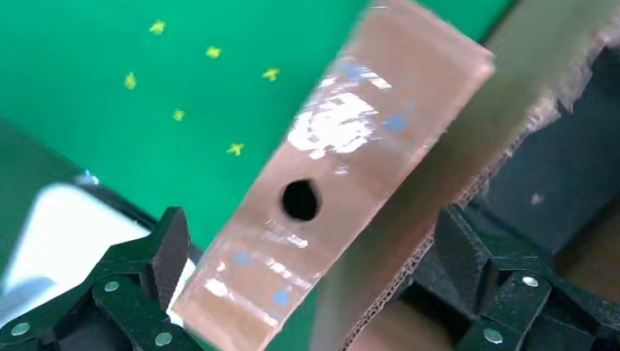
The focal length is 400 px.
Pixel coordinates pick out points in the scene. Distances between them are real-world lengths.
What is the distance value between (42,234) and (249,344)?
37.2cm

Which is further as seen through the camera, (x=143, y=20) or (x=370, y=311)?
(x=143, y=20)

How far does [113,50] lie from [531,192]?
0.450 meters

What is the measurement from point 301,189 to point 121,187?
305mm

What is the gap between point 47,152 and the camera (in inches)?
16.44

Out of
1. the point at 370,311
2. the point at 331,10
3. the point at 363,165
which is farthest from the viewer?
the point at 331,10

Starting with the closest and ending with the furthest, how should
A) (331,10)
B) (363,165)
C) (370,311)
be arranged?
1. (363,165)
2. (370,311)
3. (331,10)

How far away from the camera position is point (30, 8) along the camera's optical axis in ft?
1.213

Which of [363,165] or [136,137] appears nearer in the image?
[363,165]

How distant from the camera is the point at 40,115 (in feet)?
1.322

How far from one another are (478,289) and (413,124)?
77mm

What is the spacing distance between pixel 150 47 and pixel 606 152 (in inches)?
18.15

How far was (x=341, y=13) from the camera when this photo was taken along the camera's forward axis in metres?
0.347

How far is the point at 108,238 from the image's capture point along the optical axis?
43.8cm

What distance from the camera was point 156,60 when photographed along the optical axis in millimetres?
372

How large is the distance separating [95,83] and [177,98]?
0.287 ft

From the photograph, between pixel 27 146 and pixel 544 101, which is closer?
pixel 544 101

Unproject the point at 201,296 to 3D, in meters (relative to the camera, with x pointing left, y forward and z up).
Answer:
(0.059, 0.208, -0.066)

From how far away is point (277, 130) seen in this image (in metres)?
0.386

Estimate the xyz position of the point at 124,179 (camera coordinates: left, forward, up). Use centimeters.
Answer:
(20.1, 41.5, -0.4)

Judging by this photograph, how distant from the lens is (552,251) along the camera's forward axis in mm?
444

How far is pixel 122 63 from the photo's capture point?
0.377 m

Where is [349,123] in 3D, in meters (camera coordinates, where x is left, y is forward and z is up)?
(-0.017, 0.175, 0.023)
